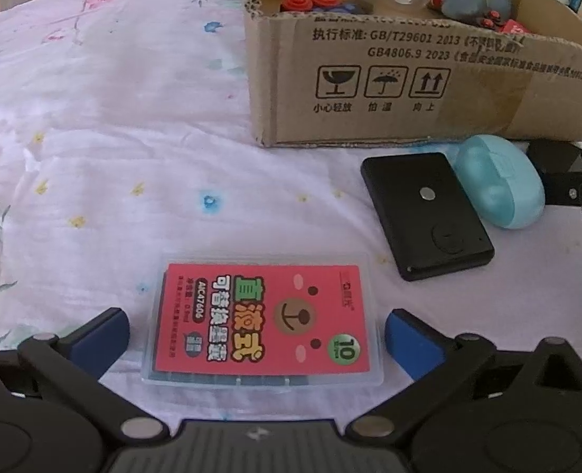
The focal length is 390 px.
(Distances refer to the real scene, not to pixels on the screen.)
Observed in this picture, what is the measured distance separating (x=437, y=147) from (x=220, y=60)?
151 mm

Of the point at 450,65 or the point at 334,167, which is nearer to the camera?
the point at 450,65

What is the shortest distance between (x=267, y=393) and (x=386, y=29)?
0.504 ft

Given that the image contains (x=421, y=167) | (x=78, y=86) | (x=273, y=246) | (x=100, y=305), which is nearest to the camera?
(x=100, y=305)

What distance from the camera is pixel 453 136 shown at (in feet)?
0.686

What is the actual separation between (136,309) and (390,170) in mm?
135

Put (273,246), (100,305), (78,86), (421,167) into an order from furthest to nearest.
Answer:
(78,86)
(421,167)
(273,246)
(100,305)

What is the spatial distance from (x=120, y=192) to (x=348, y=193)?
0.112 metres

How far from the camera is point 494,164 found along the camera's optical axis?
0.180 metres

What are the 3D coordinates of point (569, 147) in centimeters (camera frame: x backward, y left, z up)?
(-21.4, -19.2, 5.7)

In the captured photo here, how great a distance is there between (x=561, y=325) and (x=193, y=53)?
281 mm

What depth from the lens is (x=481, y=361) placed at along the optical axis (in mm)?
82

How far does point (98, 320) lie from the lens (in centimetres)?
11.5

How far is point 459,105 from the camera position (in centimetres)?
18.9

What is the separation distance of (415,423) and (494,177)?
15.3 cm

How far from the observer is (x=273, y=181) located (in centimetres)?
19.1

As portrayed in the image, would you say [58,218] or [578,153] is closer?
[58,218]

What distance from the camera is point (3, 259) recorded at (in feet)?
0.491

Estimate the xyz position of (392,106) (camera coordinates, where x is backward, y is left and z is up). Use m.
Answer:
(-0.186, -0.052, 0.064)

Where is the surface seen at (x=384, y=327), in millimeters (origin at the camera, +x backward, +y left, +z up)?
(-153, -38, -37)

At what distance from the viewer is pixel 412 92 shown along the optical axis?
0.179 meters

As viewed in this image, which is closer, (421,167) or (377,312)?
(377,312)

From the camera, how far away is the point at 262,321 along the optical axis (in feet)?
0.489
